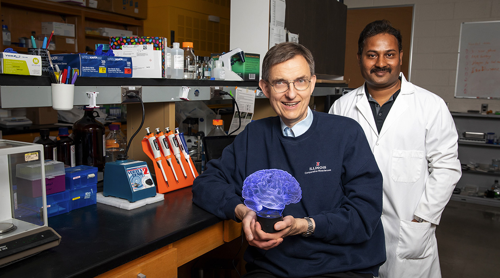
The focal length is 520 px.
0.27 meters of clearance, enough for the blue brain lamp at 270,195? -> yes
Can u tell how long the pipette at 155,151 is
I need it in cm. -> Around 24.3 centimeters long.
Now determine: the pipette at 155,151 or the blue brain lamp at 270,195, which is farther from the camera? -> the pipette
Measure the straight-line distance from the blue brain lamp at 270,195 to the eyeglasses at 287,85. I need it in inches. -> 16.9 inches
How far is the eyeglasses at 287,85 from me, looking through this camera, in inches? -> Looks like 70.2 inches.
